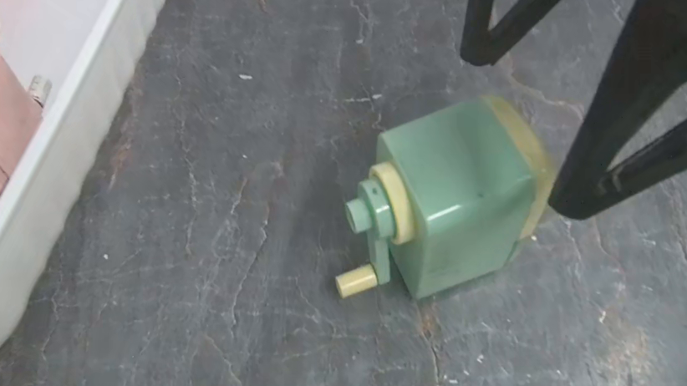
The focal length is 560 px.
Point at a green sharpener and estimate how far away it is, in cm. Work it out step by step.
Pixel: (447, 202)
Opposite edges: (356, 233), (549, 158)
Apparent size = √((549 − 356)² + (233 − 158)²) = 207 px
Actual size ≈ 8.7 cm
Distance from the camera = focal length × actual size / apparent size = 560 × 8.7 / 207 = 23.5 cm
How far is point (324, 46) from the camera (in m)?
0.389
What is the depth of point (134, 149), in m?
0.354
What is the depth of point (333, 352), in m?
0.282
